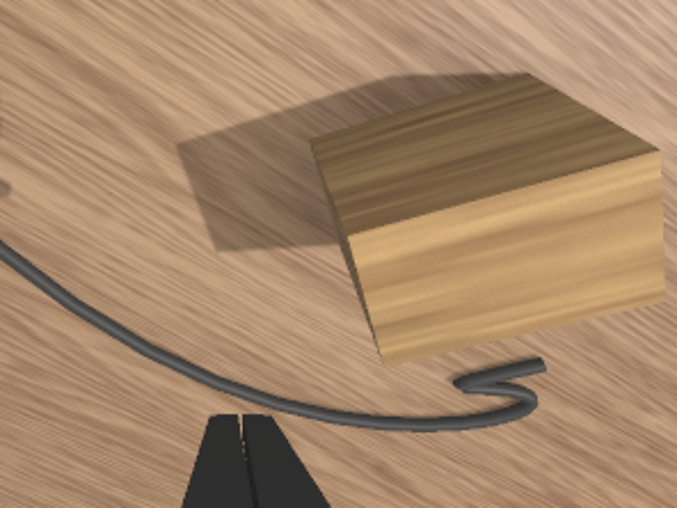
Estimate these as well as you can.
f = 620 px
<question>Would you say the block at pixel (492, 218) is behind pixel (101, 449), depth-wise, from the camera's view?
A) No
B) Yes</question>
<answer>A</answer>
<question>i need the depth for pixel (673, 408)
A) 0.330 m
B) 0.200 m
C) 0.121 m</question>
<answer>A</answer>
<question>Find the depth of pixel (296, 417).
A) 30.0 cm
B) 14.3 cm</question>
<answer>A</answer>
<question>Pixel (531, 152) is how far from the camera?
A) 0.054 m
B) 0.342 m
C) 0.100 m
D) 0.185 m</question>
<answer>D</answer>
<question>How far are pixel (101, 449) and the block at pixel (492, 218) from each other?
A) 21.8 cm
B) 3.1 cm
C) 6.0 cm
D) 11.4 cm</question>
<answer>A</answer>
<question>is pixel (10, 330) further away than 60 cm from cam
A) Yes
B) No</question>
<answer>B</answer>
